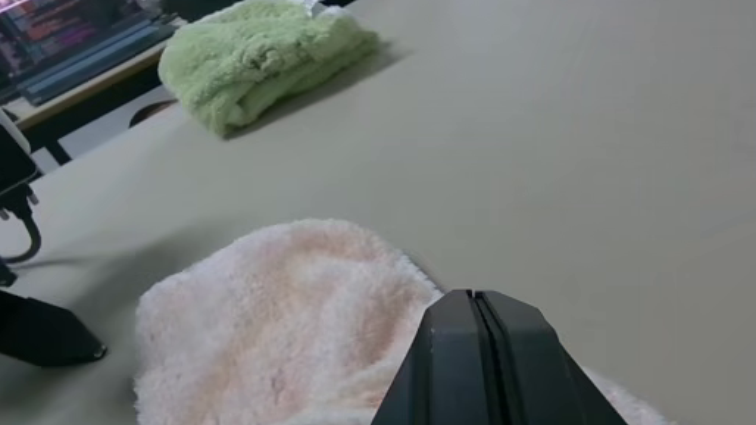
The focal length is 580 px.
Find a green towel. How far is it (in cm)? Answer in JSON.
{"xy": [265, 59], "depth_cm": 40.8}
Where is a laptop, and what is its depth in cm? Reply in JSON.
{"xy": [58, 22], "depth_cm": 118.6}
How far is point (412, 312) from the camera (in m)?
0.18
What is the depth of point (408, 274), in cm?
20.8
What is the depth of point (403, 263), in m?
0.21
